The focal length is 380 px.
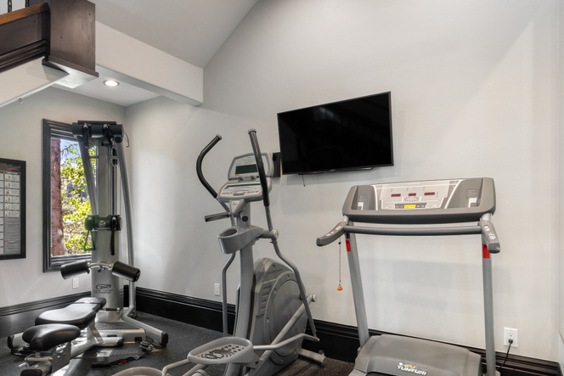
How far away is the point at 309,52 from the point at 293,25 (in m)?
0.32

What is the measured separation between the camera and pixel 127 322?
133 inches

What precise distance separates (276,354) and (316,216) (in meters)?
1.20

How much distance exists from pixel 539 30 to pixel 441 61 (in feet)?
1.77

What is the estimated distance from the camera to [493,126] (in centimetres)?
272

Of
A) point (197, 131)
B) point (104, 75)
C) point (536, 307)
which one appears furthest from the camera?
point (197, 131)

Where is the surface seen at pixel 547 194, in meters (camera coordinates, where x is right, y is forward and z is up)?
(1.59, 2.55, -0.06)

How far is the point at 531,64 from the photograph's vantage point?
2664 mm

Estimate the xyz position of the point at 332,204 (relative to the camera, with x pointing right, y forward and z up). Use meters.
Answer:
(0.40, 3.24, -0.15)

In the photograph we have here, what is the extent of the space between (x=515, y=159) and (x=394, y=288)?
116 cm

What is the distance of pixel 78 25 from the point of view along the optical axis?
8.92 ft

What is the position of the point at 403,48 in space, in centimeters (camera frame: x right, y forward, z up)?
(87, 307, 102)

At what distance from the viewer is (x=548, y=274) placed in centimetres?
252

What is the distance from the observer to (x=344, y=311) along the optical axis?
3.12m

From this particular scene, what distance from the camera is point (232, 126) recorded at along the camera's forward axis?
381cm

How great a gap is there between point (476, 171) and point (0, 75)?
3165 millimetres

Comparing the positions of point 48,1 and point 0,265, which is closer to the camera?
point 48,1

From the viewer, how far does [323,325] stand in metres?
3.17

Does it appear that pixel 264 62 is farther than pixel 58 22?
Yes

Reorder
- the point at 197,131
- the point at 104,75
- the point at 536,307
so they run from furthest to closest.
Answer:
the point at 197,131 → the point at 104,75 → the point at 536,307

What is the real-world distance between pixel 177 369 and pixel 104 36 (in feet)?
9.01

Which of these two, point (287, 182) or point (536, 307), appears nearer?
point (536, 307)

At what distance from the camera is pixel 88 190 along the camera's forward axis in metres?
3.50
